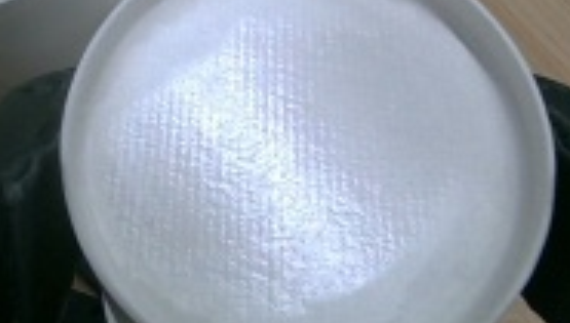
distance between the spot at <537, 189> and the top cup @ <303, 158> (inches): 1
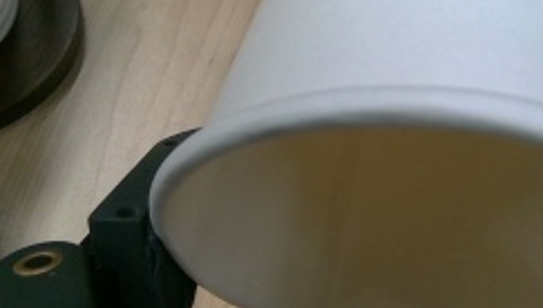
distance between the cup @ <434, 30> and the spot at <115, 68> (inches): 7
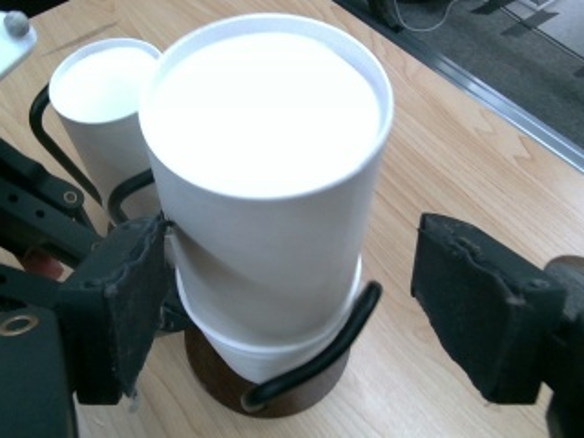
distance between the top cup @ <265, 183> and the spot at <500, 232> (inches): 11
